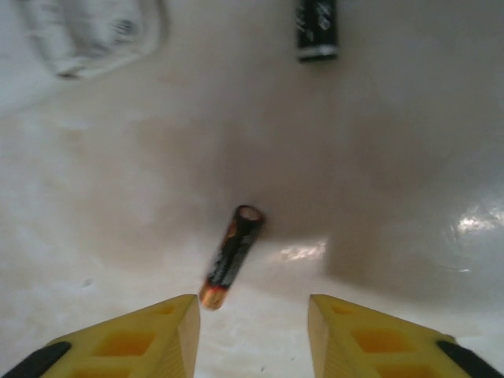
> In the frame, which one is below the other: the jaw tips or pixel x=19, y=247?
The jaw tips appear below pixel x=19, y=247 in the frame.
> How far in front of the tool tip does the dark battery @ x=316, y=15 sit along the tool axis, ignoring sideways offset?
Roughly 1.6 cm ahead of the tips.
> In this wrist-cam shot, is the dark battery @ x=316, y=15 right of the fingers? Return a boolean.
true
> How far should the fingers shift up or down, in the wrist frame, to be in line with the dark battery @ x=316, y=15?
7.9 cm up in the wrist view.
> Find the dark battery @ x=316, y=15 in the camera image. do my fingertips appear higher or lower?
The fingertips are lower in the camera image.
